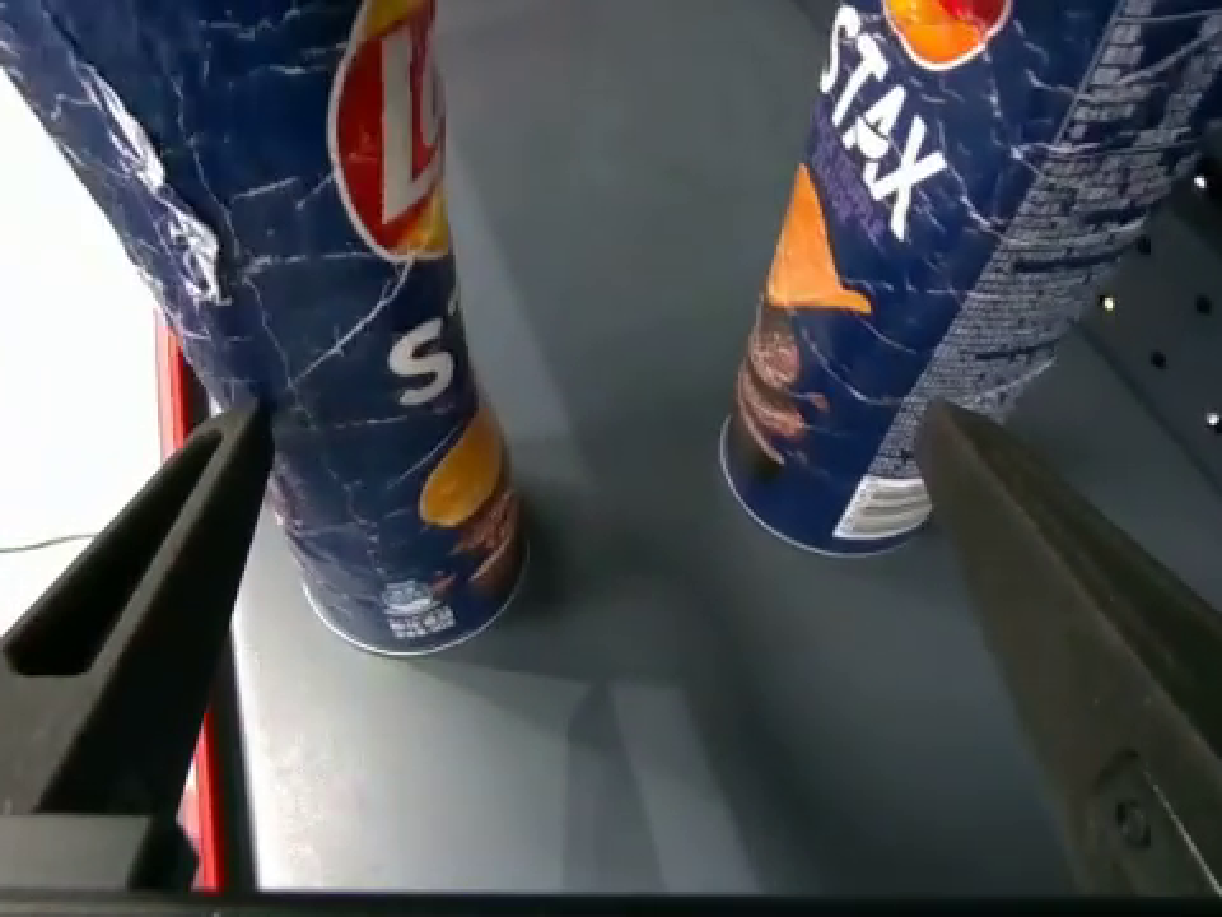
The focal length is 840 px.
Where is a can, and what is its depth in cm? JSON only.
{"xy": [1019, 115], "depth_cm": 11.9}
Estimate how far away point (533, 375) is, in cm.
28.9
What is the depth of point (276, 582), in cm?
24.8
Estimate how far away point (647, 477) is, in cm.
25.9
